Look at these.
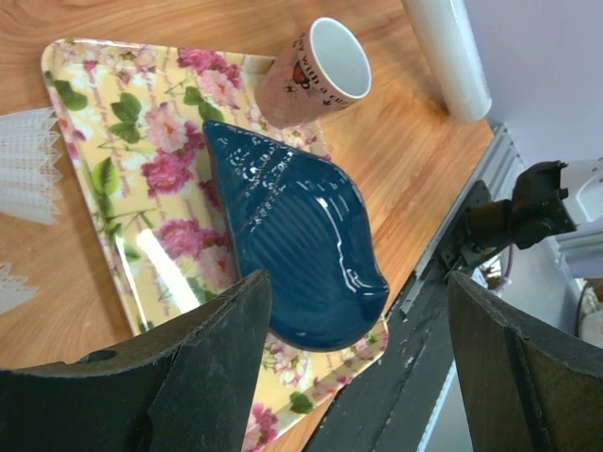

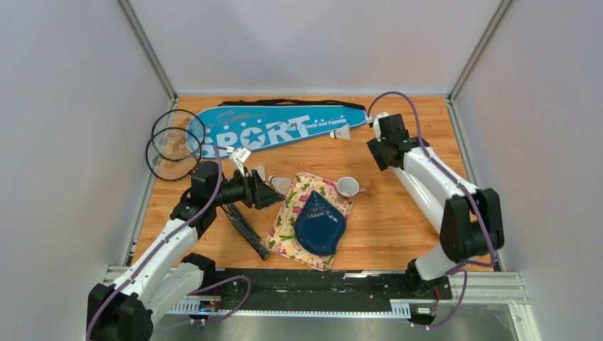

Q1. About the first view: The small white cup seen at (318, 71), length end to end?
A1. 10.2 centimeters

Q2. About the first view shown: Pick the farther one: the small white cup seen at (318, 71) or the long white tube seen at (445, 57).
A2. the long white tube

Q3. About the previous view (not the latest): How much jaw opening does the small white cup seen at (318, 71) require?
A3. 5.9 centimeters

